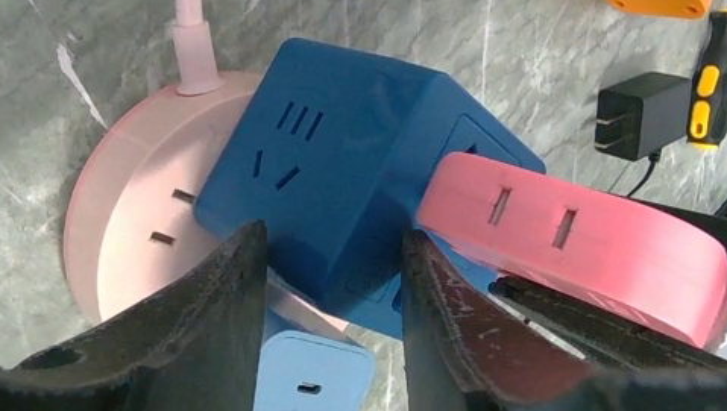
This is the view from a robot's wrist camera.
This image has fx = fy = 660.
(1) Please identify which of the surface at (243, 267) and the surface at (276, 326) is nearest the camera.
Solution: The surface at (243, 267).
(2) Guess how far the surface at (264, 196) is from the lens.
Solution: Around 16.2 centimetres.
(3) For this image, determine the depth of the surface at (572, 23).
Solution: Around 30.8 centimetres.
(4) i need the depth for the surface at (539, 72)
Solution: Around 30.4 centimetres.
